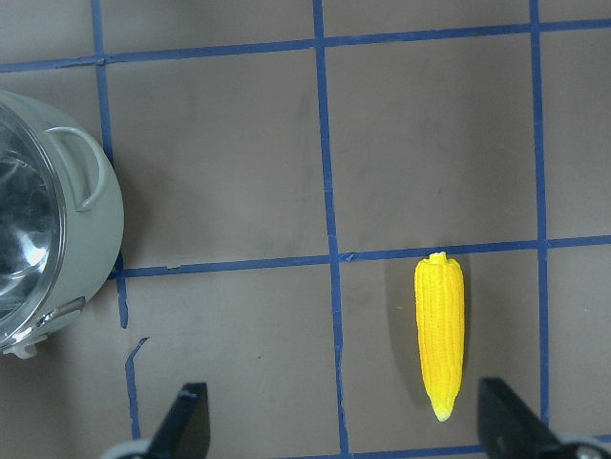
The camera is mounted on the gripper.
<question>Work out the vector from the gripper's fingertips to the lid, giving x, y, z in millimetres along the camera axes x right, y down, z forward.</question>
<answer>(-298, -74, 298)</answer>
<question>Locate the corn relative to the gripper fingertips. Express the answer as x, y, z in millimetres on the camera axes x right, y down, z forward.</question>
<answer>(124, -7, 301)</answer>
